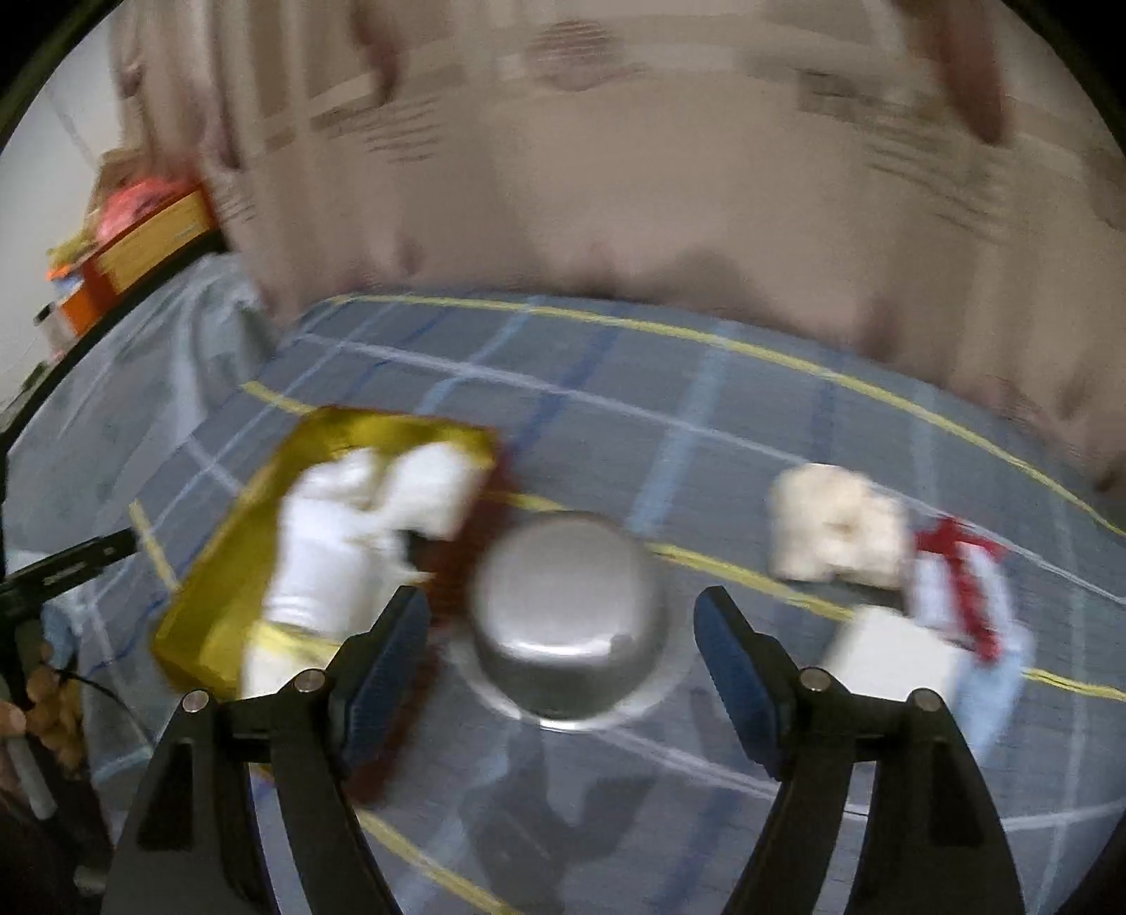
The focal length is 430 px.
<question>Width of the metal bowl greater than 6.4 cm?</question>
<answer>Yes.</answer>
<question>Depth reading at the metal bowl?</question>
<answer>19.0 cm.</answer>
